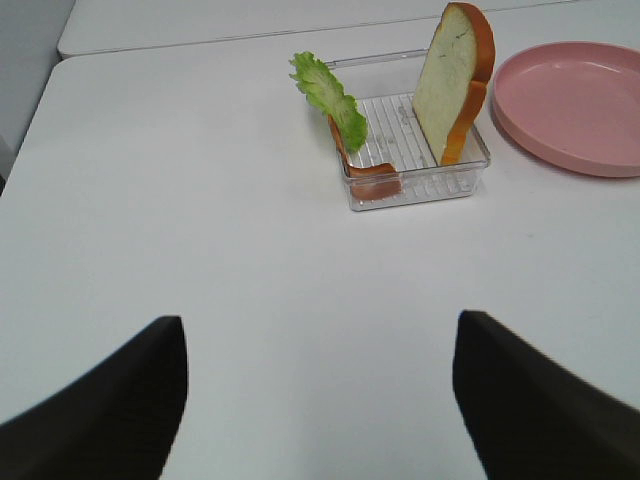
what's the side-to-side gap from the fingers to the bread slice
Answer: 13.2 cm right
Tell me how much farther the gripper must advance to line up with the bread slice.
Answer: approx. 35.9 cm
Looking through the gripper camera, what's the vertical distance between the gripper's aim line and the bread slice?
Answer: 5.1 cm up
